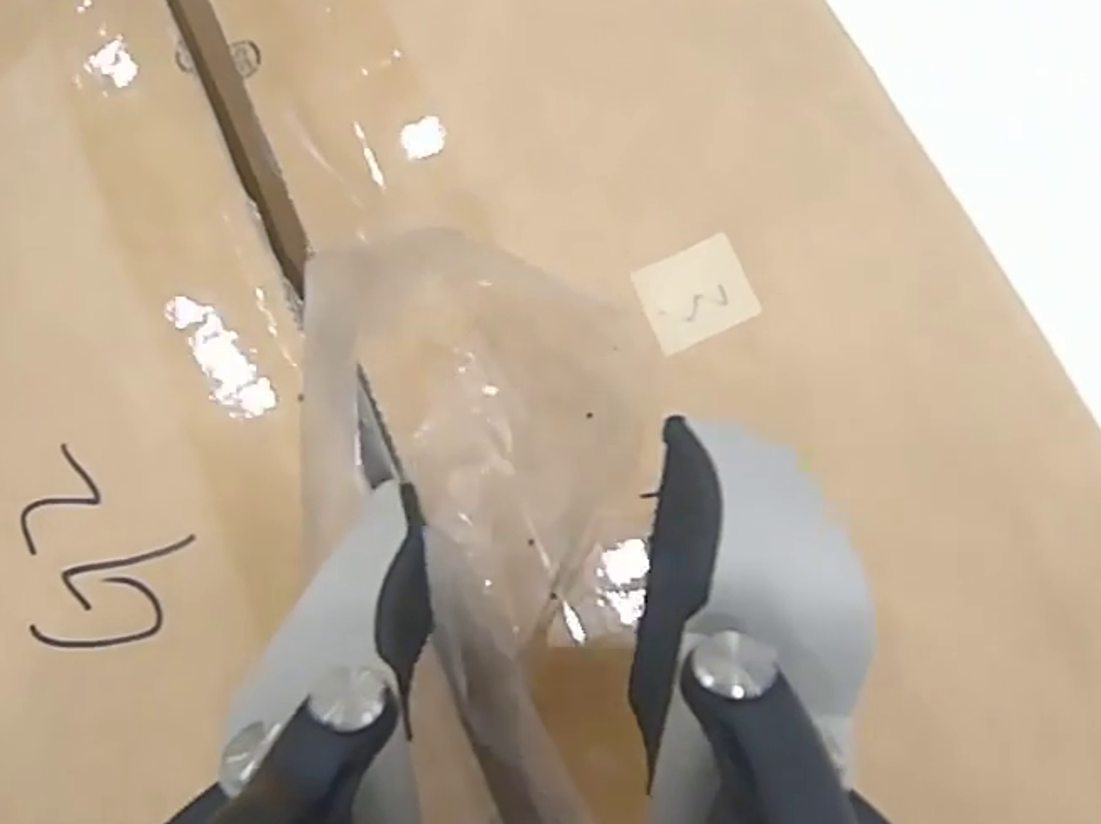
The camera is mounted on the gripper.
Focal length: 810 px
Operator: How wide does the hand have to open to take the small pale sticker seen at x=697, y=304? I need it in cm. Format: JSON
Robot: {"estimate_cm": 2.1}
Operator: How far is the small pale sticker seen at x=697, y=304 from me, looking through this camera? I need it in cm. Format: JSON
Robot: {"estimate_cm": 15.3}
